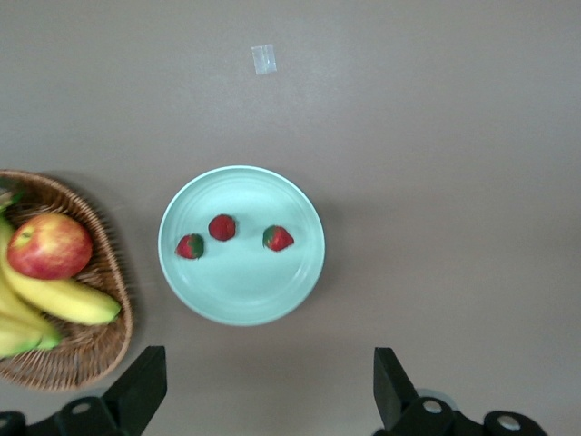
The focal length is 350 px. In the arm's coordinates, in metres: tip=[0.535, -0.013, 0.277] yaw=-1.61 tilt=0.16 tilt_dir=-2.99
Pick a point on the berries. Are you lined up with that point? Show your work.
Berries: at (222, 228)
Spot straight below the gripper: (277, 216)
Offset right in the image ≈ -0.064 m
Offset up in the image ≈ -0.007 m
Image right, in the arm's axes = (cos(yaw), sin(yaw)) = (cos(-1.61), sin(-1.61)) = (-0.039, -0.999)
Image up, in the arm's axes = (-sin(yaw), cos(yaw)) = (0.999, -0.039)
Move = offset right * image right + offset up * image up = -0.064 * (-0.039, -0.999) + (-0.007) * (0.999, -0.039) = (-0.004, 0.064) m
New position = tip + move = (0.535, -0.013) + (-0.004, 0.064) = (0.531, 0.051) m
Distance to move = sqrt((-0.004)^2 + 0.064^2) = 0.064 m
Lined up (within 0.02 m)? 0.064 >= 0.02, so no
